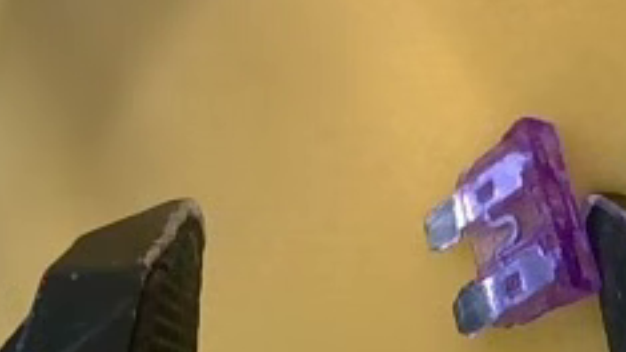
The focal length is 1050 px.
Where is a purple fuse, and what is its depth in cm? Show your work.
Pixel: (520, 228)
Edges: (483, 155), (534, 318)
Span in pixels = √((534 − 483)² + (318 − 155)²) = 171 px
Actual span ≈ 1.8 cm
Depth = focal length × actual span ÷ span in pixels = 1050 × 1.8 ÷ 171 = 11.1 cm
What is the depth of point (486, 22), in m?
0.115
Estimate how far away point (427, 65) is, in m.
0.122
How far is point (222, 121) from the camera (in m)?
0.154
